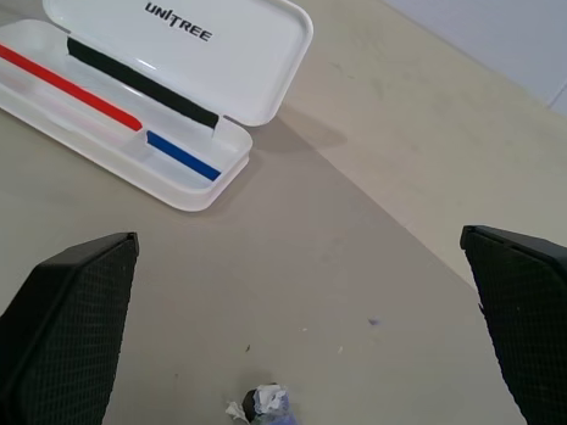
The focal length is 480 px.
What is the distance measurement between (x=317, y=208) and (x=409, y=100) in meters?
0.230

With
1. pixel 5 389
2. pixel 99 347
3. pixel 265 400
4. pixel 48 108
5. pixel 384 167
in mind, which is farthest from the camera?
pixel 384 167

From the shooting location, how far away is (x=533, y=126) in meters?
0.557

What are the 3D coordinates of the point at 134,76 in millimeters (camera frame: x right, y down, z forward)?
(-101, -93, 320)

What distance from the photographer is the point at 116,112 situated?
0.297 m

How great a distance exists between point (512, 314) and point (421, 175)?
0.322 meters

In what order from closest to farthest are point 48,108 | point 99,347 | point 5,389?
point 5,389
point 99,347
point 48,108

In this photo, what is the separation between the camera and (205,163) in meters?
0.297

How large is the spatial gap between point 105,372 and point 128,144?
0.223 meters

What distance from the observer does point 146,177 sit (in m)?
0.275

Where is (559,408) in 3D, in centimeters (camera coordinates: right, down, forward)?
(4.1, 2.9, 7.3)

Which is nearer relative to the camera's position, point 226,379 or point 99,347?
point 99,347

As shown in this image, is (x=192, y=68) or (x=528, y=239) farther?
(x=192, y=68)

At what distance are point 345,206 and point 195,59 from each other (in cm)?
14.1

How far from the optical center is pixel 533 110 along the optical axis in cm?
59.2

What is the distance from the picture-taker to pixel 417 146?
429 millimetres

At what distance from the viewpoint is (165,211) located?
0.276 m

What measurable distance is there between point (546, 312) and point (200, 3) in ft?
0.944

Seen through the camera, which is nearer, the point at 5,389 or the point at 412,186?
the point at 5,389

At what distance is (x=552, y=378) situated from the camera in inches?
2.92

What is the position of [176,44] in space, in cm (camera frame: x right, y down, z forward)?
(-7.1, -11.1, 31.2)

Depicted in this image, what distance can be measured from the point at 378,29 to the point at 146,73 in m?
0.398

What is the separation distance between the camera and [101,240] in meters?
0.093
